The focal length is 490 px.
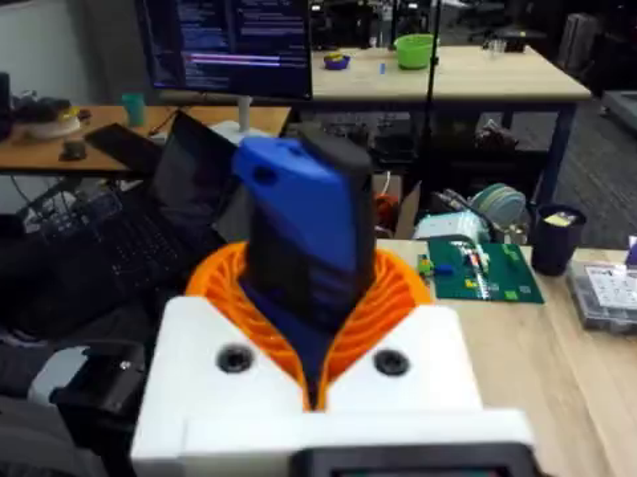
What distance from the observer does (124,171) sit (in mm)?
1477

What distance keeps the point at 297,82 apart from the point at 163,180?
2.063ft

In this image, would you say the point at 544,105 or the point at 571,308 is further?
the point at 544,105

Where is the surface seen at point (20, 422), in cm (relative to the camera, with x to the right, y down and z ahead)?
(-26.1, 16.1, 41.5)

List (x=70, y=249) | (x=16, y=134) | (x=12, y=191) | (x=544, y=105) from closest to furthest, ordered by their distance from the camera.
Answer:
(x=70, y=249) < (x=16, y=134) < (x=544, y=105) < (x=12, y=191)

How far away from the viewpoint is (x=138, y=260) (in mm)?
898

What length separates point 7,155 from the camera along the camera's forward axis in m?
1.61

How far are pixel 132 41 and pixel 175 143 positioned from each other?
2.45 metres

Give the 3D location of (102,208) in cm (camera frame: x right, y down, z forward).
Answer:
(-47.3, -6.6, 104.4)

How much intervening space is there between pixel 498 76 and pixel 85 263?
7.061 feet

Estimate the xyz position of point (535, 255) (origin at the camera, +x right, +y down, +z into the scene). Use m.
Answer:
(0.376, 0.029, 0.860)

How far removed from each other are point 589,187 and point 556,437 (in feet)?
9.63

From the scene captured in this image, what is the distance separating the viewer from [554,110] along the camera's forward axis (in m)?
2.19

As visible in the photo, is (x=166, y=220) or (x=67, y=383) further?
(x=166, y=220)

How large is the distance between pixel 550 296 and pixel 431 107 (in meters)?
1.57

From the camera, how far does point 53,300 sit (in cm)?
86.3

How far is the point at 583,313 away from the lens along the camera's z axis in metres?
0.74

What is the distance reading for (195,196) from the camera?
36.17 inches

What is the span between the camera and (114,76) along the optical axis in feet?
10.44

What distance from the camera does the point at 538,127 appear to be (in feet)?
11.94

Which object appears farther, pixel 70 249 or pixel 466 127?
pixel 466 127

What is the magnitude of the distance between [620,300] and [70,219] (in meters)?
1.04

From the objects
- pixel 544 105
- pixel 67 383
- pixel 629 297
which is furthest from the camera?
pixel 544 105
